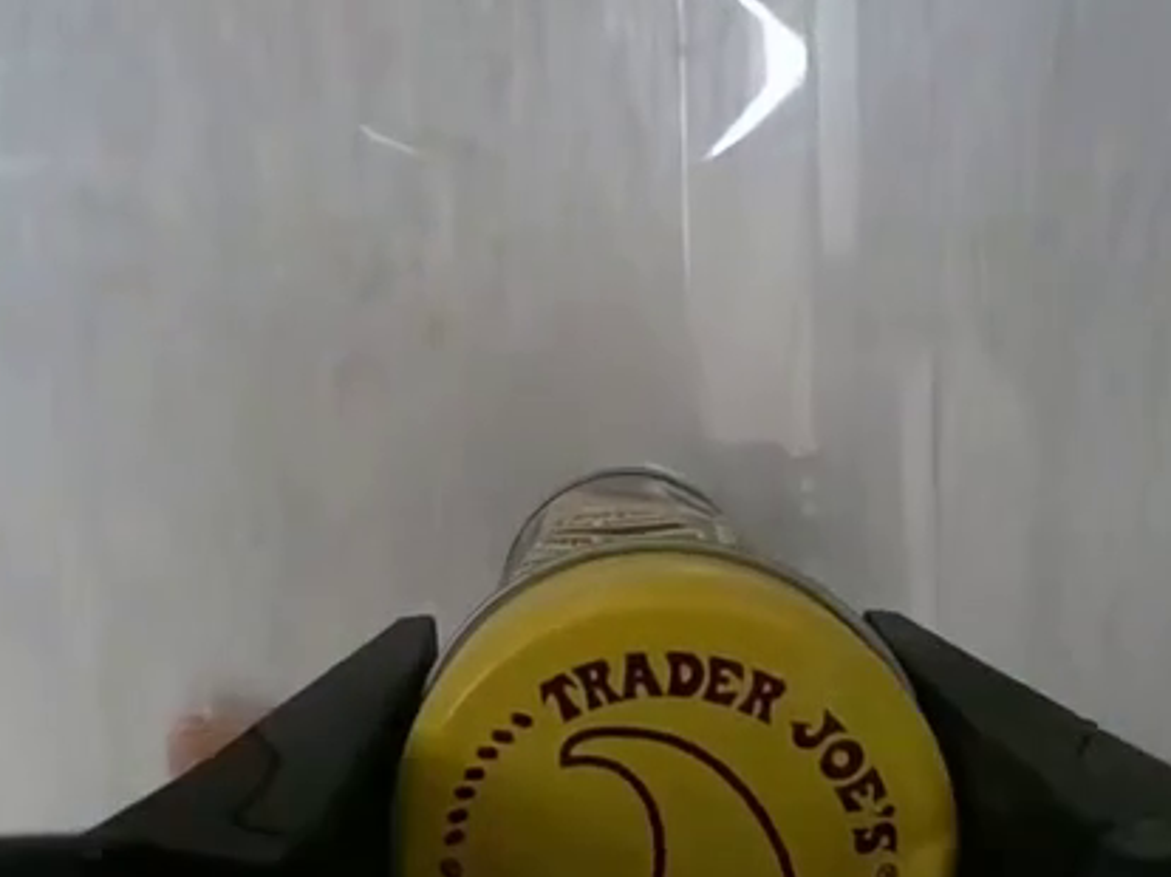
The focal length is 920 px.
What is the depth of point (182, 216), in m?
0.178
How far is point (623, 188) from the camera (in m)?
0.171
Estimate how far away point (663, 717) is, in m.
0.069
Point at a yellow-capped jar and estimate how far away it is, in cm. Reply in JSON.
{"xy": [677, 813], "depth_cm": 7.0}
